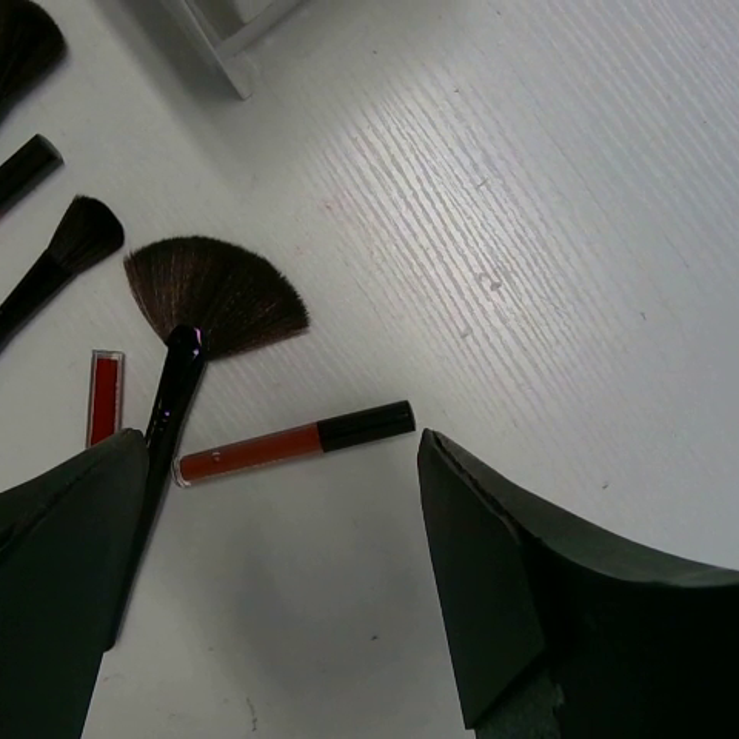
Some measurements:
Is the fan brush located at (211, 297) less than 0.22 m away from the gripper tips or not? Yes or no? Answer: yes
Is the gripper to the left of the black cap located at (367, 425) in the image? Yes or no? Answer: yes
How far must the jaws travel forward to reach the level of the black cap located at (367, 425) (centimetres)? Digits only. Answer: 6
